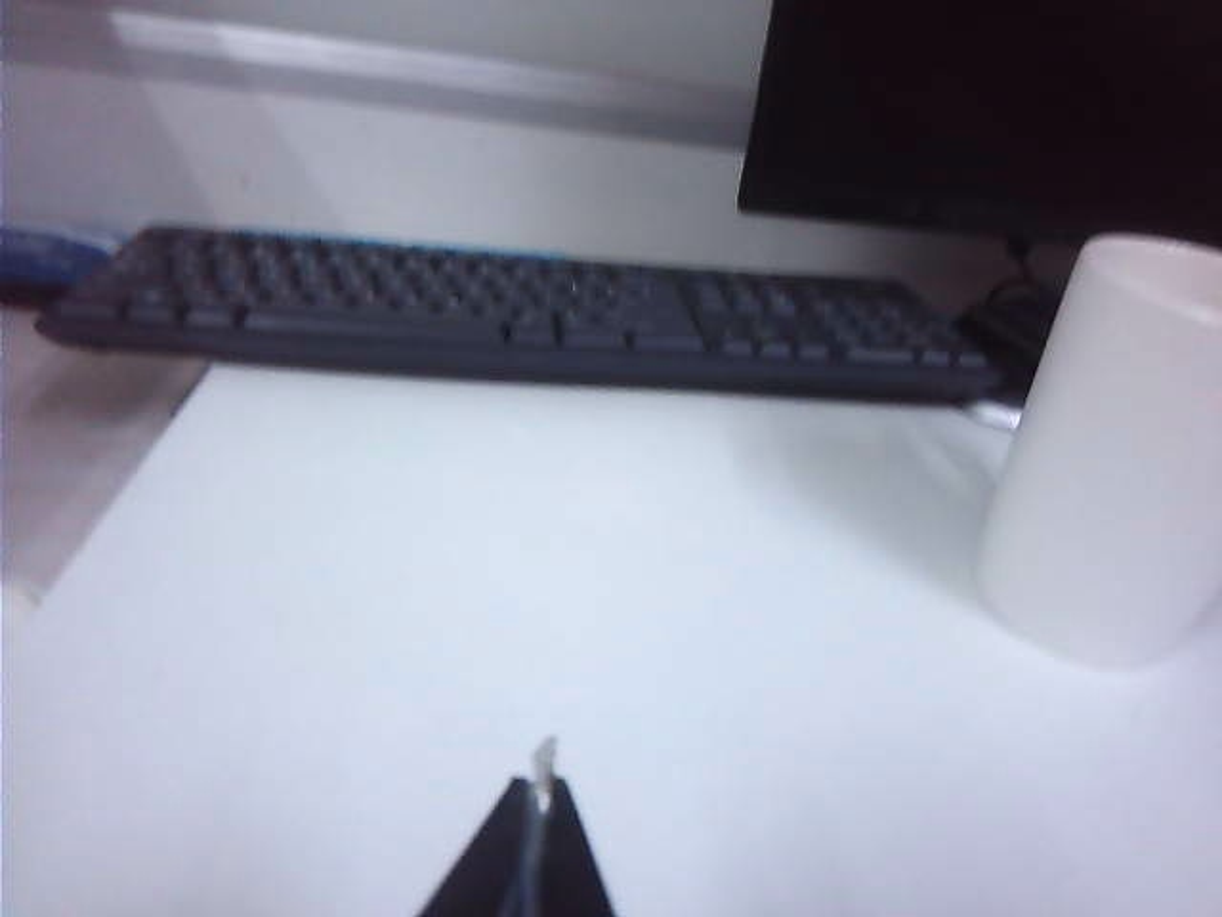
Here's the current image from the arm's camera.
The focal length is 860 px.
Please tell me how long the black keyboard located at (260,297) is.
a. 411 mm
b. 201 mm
a
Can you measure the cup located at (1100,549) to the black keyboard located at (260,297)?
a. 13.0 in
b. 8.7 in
a
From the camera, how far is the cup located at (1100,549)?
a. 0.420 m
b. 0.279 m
b
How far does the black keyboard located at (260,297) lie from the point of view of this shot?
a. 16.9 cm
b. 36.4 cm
b
